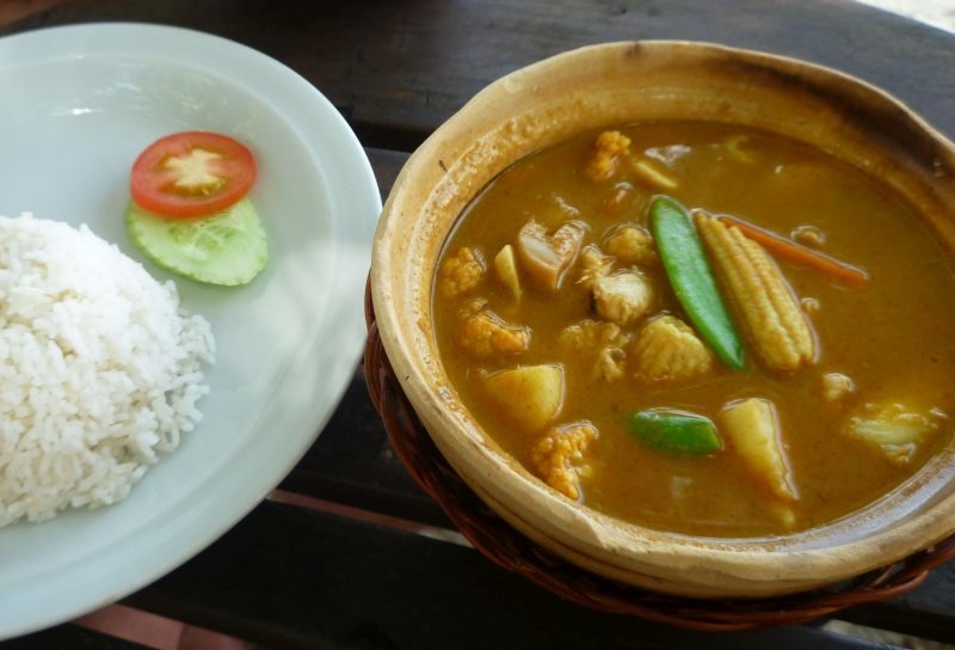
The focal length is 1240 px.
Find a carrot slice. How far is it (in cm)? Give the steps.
Location: (799, 252)
Edges: (716, 216), (864, 281)
Size in the image = √((864 − 716)² + (281 − 216)²) = 162 px
True size ≈ 5.1 cm
Distance = focal length × true size / size in the image = 1240 × 5.1 / 162 = 39.0 cm
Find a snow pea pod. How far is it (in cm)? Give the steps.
Location: (694, 278)
Edges: (657, 196), (737, 368)
Size in the image = √((737 − 657)² + (368 − 196)²) = 190 px
True size ≈ 5.9 cm
Distance = focal length × true size / size in the image = 1240 × 5.9 / 190 = 38.5 cm
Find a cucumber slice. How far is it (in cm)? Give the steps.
Location: (203, 243)
Edges: (127, 231), (267, 252)
Size in the image = √((267 − 127)² + (252 − 231)²) = 142 px
True size ≈ 5.4 cm
Distance = focal length × true size / size in the image = 1240 × 5.4 / 142 = 47.2 cm
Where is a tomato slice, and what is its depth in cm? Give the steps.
Location: (192, 175)
Edges: (130, 183), (254, 165)
Size in the image = √((254 − 130)² + (183 − 165)²) = 125 px
True size ≈ 4.9 cm
Distance = focal length × true size / size in the image = 1240 × 4.9 / 125 = 48.6 cm
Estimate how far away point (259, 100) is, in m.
0.492
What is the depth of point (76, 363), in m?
0.412
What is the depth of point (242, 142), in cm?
49.7
